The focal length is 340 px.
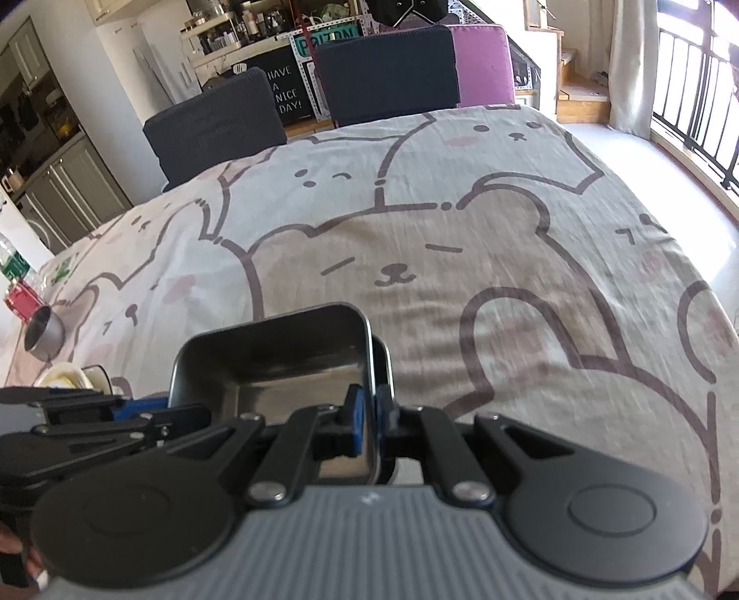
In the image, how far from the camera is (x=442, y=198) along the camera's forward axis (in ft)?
1.18

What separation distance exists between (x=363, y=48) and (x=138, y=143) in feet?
5.77

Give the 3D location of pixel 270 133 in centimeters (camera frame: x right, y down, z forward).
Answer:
(-27.9, -51.0, 85.3)

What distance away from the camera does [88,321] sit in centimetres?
38.1

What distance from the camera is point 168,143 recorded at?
0.77 metres

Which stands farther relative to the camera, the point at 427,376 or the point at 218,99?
the point at 218,99

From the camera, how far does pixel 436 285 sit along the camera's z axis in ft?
0.95

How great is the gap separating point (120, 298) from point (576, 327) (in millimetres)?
533

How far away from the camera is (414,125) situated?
1.565 feet

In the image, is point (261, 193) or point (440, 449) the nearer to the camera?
point (440, 449)

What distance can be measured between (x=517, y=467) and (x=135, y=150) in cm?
248.2

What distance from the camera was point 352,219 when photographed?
361 millimetres

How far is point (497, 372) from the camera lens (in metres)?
0.23

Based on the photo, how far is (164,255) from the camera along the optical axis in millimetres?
416

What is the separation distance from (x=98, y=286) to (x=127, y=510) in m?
0.56

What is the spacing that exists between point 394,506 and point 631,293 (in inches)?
11.76

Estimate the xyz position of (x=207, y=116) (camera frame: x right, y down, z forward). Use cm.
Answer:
(-44.2, -54.0, 75.4)

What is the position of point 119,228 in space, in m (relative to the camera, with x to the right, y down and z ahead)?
(-0.485, -0.166, 0.527)

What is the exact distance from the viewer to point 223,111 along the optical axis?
29.89 inches

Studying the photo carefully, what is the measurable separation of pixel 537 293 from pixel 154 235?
0.53m

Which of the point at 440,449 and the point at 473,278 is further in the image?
the point at 473,278

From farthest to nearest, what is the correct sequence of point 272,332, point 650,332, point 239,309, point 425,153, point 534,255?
point 425,153
point 239,309
point 534,255
point 650,332
point 272,332

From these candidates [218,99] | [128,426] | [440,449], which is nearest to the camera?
[440,449]
